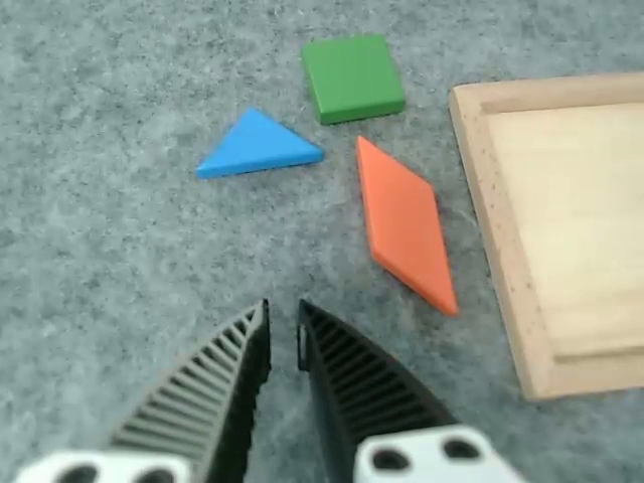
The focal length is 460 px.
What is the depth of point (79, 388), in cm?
14.1
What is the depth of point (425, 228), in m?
0.153
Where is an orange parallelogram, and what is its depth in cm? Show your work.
Pixel: (405, 224)
Edge pixels: (367, 233), (439, 219)
Size in pixels = √((439 - 367)² + (233 - 219)²) = 73 px
True size ≈ 2.5 cm
Depth = focal length · true size / size in pixels = 460 · 2.5 / 73 = 15.8 cm
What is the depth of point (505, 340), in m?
0.148
